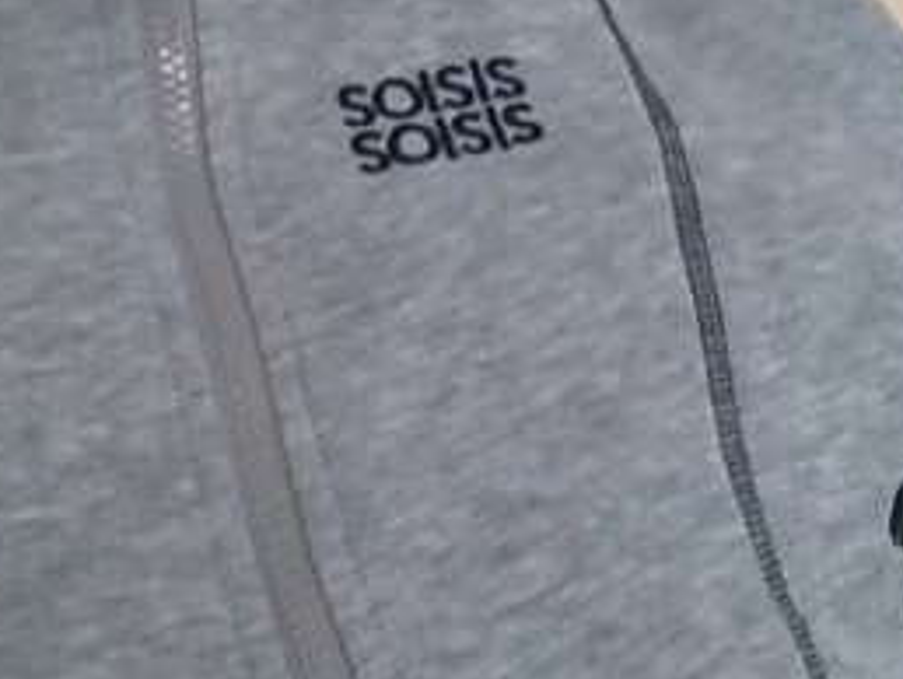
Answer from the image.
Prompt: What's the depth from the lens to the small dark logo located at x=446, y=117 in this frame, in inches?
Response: The depth is 11.3 inches.

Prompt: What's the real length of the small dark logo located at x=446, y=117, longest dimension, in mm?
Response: around 40 millimeters

